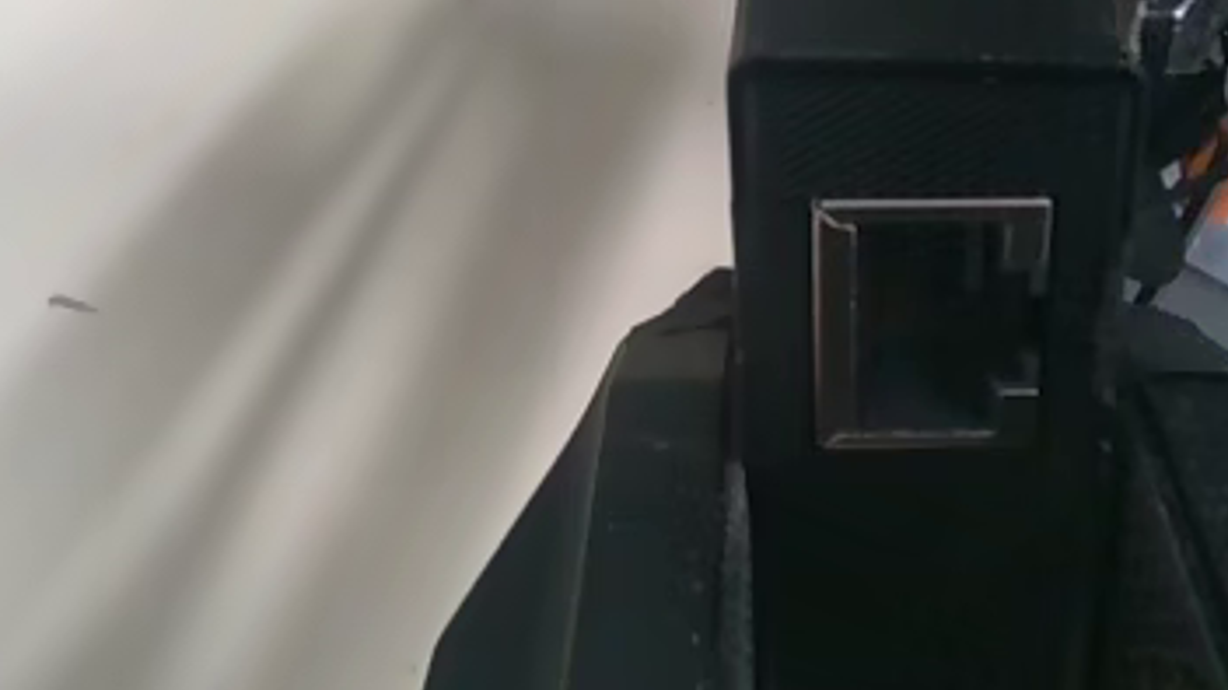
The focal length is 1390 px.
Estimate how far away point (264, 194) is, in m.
0.251
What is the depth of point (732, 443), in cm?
7.6
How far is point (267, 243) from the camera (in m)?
0.244
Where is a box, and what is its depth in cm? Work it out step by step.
Pixel: (925, 411)
Edge pixels: (732, 388), (1100, 388)
Span in pixels = 1100 - 732 = 368 px
True span ≈ 2.0 cm
Distance from the camera = focal length × true span / span in pixels = 1390 × 2.0 / 368 = 7.6 cm
